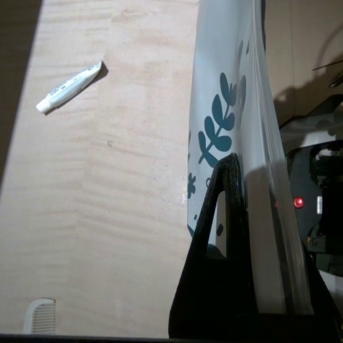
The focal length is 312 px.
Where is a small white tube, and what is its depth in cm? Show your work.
Position in the image: (68, 89)
Edges: (39, 110), (104, 64)
Size in the image = sqrt((104 - 39)^2 + (110 - 64)^2) = 80 px
True size ≈ 7.2 cm
Depth = focal length * true size / size in the image = 312 * 7.2 / 80 = 28.1 cm
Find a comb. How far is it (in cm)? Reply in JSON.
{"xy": [40, 314], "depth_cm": 24.9}
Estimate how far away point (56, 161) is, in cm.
27.7
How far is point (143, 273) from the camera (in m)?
0.249
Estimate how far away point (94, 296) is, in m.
0.249
